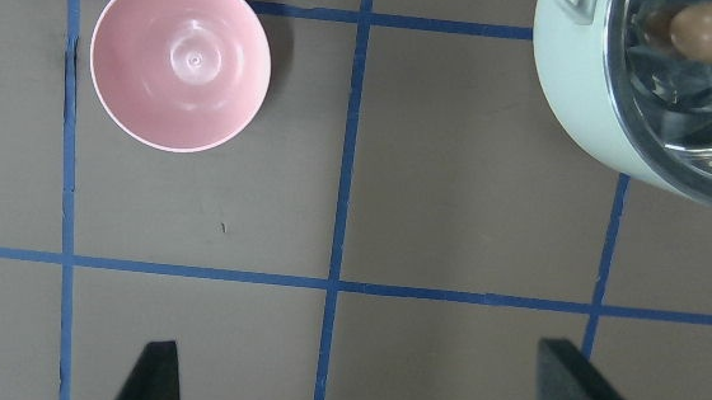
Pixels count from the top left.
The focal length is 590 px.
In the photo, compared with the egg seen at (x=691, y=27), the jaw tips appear lower.
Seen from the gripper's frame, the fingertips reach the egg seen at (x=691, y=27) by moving 0.263 meters to the right, 0.113 meters up and 0.274 meters forward.
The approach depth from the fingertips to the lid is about 0.285 meters.
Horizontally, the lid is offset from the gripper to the right.
